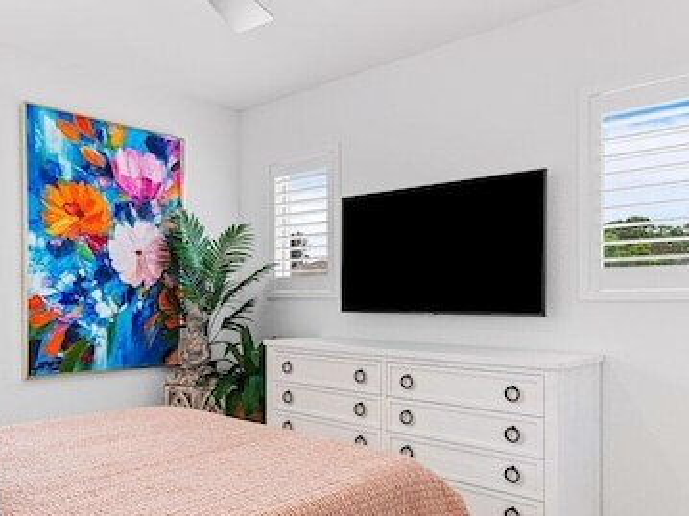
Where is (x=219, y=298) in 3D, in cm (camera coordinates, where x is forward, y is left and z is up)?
(402, 82, -27)

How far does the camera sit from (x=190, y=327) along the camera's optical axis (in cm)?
393

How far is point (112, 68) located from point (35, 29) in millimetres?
561

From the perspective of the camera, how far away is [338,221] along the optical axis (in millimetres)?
3996

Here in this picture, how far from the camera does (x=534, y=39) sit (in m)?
3.24

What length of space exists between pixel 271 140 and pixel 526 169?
1902 millimetres

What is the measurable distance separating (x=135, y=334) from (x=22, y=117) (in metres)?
1.41

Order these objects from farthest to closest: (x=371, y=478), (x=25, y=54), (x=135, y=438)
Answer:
(x=25, y=54)
(x=135, y=438)
(x=371, y=478)

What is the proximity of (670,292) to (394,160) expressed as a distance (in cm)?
163

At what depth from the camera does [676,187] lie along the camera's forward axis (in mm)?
2767

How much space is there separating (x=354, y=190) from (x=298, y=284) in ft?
2.49

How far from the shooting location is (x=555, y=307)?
10.1 ft

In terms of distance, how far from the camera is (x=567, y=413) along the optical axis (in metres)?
2.60

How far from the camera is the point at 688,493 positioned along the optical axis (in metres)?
2.66

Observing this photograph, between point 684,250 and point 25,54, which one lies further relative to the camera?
point 25,54

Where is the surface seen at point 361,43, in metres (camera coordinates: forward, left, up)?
(3.50, -0.08, 1.14)

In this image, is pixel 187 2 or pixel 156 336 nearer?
pixel 187 2

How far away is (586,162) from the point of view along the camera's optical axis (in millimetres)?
3016

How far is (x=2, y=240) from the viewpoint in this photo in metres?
3.28

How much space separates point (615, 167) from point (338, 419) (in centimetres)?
176

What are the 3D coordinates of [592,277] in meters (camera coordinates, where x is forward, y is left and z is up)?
(2.96, -1.12, -0.10)

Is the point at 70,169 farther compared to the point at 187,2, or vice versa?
the point at 70,169

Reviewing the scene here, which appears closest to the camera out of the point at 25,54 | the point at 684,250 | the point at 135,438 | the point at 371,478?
the point at 371,478
